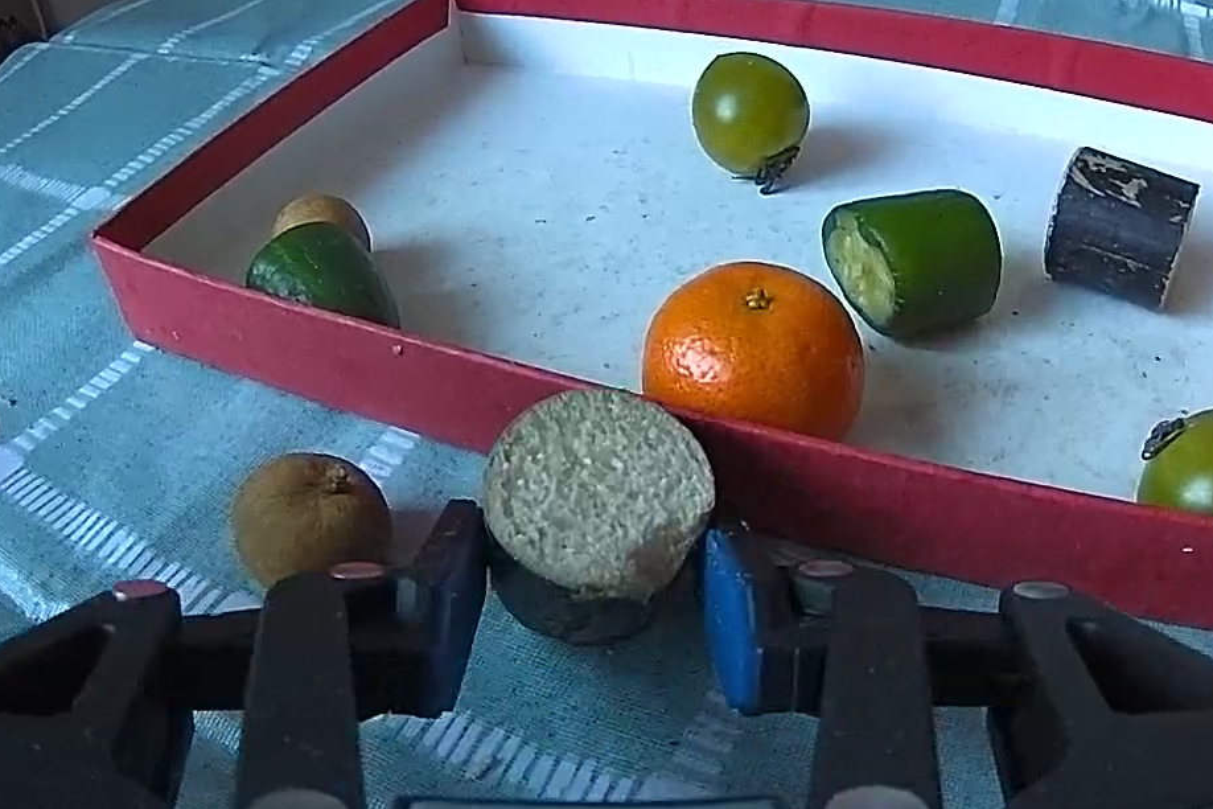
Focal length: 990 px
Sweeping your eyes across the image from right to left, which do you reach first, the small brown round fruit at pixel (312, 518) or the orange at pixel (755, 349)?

the orange

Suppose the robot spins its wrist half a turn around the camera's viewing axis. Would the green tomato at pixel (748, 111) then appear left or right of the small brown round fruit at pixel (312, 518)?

left

